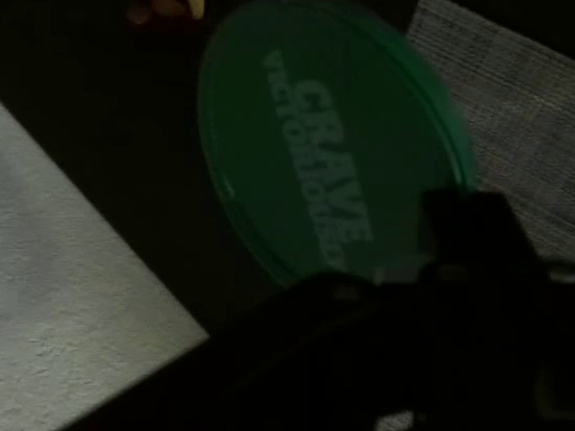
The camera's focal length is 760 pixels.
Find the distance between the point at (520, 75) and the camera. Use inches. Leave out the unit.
13.9
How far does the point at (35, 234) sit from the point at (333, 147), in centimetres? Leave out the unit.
37.3
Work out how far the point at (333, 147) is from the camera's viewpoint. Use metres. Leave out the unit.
0.181
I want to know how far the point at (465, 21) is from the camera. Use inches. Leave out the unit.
13.9
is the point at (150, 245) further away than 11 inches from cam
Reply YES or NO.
YES
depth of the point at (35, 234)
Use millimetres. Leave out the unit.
509
